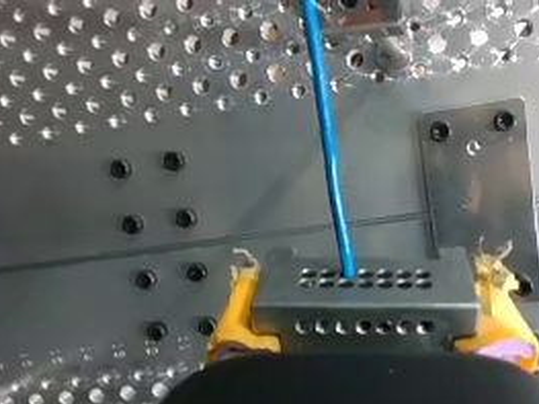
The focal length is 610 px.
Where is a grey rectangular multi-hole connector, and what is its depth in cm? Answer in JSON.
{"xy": [404, 308], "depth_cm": 11.6}
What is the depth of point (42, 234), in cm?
34.7
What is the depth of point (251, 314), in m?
0.122
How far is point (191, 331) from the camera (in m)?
0.346
